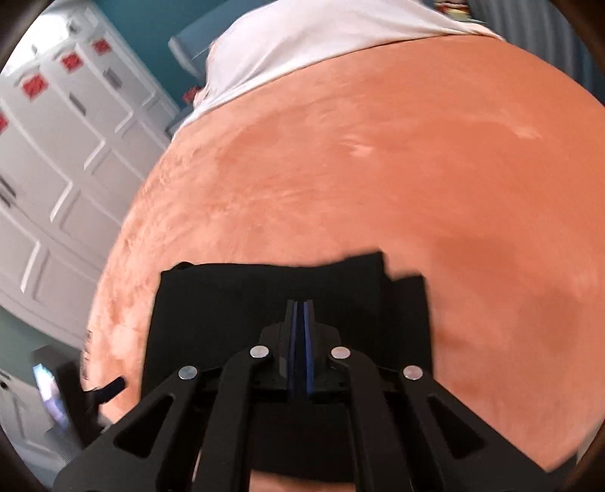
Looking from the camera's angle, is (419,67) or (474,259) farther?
(419,67)

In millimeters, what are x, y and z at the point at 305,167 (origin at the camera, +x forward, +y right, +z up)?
(332, 8, 119)

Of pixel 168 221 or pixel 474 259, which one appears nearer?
pixel 474 259

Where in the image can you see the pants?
(235,303)

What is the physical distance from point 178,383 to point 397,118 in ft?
1.323

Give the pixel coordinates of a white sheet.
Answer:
(303, 42)

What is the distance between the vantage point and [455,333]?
0.144 meters

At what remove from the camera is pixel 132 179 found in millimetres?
1276

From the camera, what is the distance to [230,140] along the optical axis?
537mm

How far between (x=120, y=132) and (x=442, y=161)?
75.50 inches

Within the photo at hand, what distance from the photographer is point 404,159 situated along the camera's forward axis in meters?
0.259

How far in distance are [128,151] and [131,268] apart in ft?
4.591

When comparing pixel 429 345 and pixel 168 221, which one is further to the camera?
pixel 168 221

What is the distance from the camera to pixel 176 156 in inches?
28.57

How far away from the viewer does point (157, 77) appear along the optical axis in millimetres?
1416

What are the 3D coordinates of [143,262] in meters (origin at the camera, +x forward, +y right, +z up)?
(0.426, -0.347, -0.032)

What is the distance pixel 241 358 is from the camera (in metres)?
0.075

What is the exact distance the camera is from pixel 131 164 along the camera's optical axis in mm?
1272

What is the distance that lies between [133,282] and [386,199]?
0.499 metres
